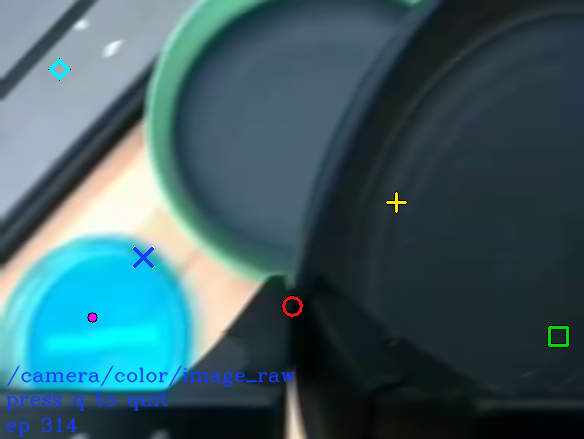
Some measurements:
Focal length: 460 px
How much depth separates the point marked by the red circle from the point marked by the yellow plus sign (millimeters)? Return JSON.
{"estimate_mm": 34}
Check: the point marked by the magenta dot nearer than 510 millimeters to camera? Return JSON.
{"estimate": true}
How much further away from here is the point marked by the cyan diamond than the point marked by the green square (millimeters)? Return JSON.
{"estimate_mm": 1305}
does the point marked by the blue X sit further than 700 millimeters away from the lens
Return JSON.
{"estimate": false}
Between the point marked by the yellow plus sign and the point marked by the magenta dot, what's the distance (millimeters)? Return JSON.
{"estimate_mm": 281}
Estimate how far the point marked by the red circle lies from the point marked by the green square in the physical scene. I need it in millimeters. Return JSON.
{"estimate_mm": 98}
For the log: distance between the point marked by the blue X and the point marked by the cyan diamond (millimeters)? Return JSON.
{"estimate_mm": 1400}
